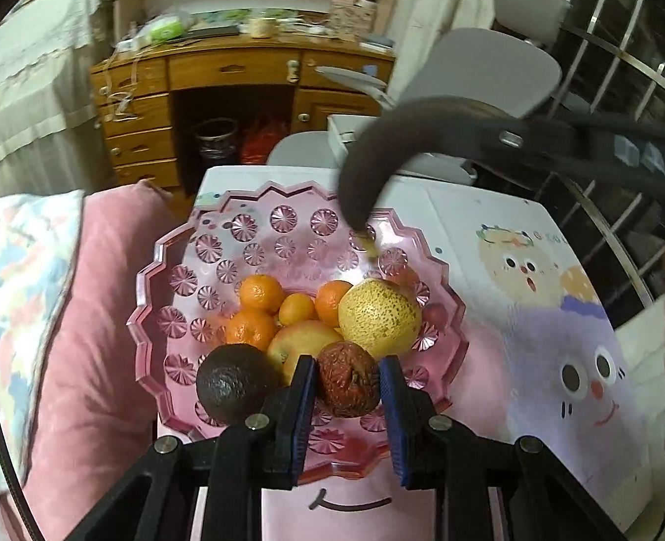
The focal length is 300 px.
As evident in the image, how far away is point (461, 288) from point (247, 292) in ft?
0.820

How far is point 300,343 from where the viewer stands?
8.16 inches

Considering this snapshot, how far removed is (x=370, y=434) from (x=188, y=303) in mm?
185

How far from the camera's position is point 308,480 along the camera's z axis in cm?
14.9

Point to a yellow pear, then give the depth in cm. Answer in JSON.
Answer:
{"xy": [380, 317], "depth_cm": 21.0}

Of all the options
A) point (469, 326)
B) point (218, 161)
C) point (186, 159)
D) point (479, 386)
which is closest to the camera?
point (479, 386)

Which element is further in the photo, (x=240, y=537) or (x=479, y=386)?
(x=479, y=386)

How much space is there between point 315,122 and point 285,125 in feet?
0.877

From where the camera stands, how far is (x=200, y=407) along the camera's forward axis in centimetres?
18.5

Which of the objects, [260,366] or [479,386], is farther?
[479,386]

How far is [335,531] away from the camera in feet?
0.581

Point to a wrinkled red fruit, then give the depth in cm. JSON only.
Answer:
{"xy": [349, 385], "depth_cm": 10.8}

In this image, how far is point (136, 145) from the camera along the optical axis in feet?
3.275

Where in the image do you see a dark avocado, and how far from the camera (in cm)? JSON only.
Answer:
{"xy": [233, 384], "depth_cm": 16.4}

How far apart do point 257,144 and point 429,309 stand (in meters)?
1.319

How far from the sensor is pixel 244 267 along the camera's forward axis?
29.9 centimetres

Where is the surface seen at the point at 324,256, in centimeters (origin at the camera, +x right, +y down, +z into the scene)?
(-0.8, -1.4, 32.1)

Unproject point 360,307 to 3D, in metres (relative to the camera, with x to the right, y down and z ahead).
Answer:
(0.020, 0.026, 0.216)

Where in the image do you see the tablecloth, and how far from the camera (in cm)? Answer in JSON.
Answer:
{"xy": [533, 329], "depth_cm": 33.0}

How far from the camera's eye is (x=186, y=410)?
0.173 metres

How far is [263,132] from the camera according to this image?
4.202 feet
